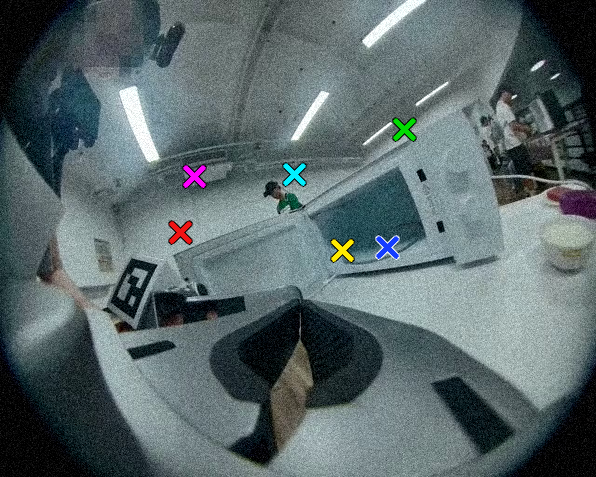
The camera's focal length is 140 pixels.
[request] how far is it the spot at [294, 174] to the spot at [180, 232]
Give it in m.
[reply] Roughly 3.20 m.
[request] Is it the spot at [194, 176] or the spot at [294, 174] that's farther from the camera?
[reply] The spot at [294, 174].
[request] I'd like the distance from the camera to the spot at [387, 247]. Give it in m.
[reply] Roughly 0.35 m.
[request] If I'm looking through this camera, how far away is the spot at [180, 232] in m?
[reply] Roughly 2.36 m.
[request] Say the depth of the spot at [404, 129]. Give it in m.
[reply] Roughly 3.33 m.
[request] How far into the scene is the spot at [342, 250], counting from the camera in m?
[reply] Roughly 0.51 m.
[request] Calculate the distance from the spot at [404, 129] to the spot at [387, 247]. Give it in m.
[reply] Roughly 5.55 m.
